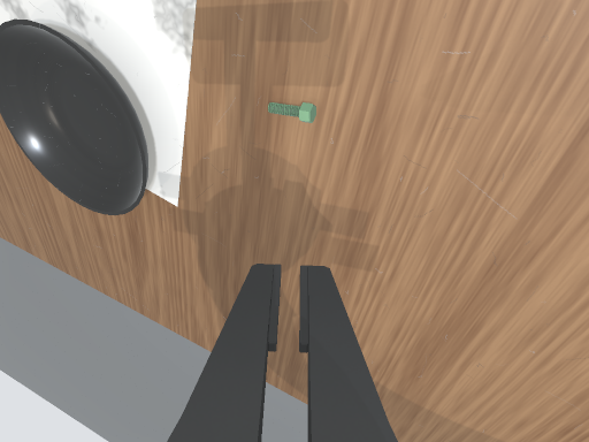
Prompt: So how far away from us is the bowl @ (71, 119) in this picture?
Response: Its depth is about 29.8 centimetres.

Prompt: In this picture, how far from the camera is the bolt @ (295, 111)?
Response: Depth: 20.9 centimetres.

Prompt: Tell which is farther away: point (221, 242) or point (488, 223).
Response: Point (221, 242), I'd say.

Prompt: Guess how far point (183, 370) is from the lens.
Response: Its depth is about 220.1 centimetres.

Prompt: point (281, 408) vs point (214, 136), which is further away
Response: I'd go with point (281, 408).

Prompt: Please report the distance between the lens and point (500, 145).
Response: Approximately 18.1 centimetres.

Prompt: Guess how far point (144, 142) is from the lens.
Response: Approximately 24.9 centimetres.

